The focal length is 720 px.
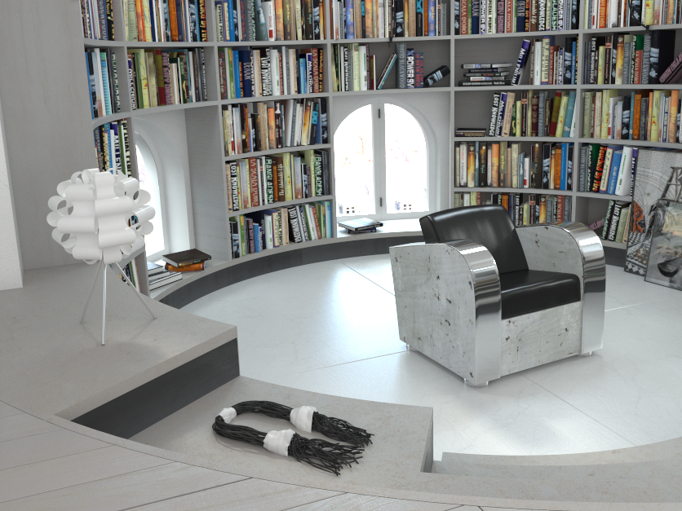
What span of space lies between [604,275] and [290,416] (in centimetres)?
217

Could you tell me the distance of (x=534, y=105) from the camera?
5322mm

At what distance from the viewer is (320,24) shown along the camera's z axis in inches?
204

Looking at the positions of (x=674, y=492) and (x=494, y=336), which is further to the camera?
(x=494, y=336)

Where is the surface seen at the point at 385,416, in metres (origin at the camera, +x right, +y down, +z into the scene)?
(0.13, 0.46, 2.11)

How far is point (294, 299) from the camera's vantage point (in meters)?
4.74

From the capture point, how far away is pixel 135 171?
4.03m

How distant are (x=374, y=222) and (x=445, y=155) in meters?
0.82

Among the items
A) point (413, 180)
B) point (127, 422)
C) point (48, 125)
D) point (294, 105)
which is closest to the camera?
point (127, 422)

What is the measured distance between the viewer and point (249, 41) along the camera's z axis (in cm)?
485

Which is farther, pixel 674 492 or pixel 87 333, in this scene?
pixel 87 333

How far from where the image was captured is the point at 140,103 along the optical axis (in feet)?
13.7

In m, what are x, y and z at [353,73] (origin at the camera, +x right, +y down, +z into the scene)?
(0.09, -1.36, 5.37)

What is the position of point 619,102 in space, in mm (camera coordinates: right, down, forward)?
(1923, -1060, 4991)

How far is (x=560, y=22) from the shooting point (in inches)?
199

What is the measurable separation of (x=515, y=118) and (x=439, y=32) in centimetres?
86

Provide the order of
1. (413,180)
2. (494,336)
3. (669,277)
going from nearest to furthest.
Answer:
(494,336) < (669,277) < (413,180)

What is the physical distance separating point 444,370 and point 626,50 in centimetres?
272

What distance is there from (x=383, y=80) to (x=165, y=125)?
1.68 m

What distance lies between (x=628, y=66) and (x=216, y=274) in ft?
10.3

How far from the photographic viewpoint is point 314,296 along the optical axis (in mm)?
4786

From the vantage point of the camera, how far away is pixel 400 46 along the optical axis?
534 centimetres

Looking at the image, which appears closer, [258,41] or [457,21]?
[258,41]
